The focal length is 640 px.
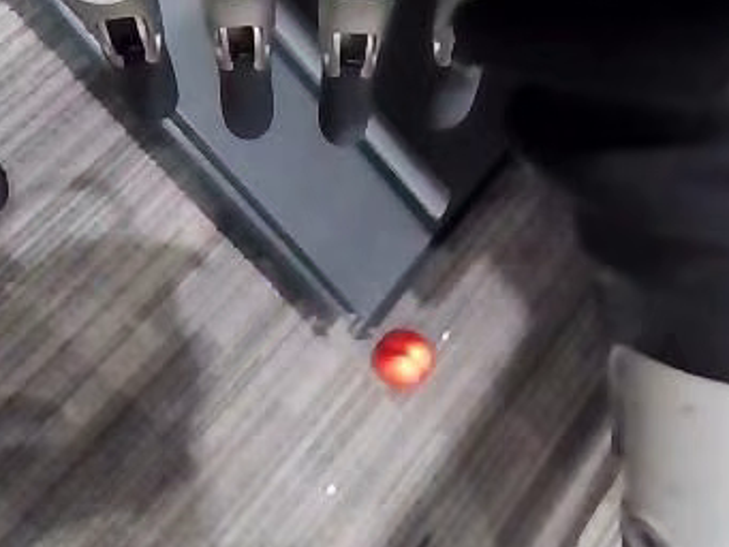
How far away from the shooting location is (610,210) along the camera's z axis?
70 mm

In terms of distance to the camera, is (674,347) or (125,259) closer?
(674,347)

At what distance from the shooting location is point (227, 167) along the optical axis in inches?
19.87

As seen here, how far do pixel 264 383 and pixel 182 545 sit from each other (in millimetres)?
171

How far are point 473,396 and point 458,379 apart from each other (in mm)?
30

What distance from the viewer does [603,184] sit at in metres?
0.068

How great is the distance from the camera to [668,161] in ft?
0.204

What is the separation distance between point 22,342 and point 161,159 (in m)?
0.206

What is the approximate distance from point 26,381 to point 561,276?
619mm

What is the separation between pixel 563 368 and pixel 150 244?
52.9cm

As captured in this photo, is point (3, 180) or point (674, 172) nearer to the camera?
point (674, 172)

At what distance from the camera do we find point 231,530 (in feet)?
2.078

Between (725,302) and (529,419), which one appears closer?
(725,302)

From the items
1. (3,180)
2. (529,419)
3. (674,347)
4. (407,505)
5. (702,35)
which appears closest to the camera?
(702,35)

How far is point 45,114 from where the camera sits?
55.0 centimetres

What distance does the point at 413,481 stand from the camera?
73.2 centimetres

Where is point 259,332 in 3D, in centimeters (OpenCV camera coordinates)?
(-10.5, 5.9, 65.1)

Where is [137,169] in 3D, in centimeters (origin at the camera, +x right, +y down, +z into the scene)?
(-20.9, -9.6, 59.2)

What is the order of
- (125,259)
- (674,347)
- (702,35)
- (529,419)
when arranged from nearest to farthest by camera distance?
(702,35) < (674,347) < (125,259) < (529,419)

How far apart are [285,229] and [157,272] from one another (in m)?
0.155

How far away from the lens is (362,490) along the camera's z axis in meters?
0.702

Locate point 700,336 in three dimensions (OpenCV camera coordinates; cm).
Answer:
(3.8, 0.7, 7.7)

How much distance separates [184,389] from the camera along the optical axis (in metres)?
0.615
